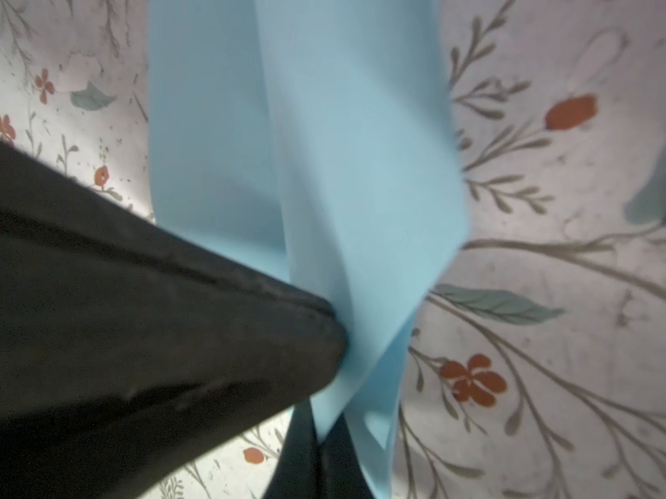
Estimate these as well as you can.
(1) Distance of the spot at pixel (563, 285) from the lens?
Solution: 70 millimeters
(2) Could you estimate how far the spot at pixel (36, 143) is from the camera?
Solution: 135 millimeters
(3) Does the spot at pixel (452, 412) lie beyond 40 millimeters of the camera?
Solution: Yes
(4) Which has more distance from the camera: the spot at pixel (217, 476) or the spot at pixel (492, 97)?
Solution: The spot at pixel (217, 476)
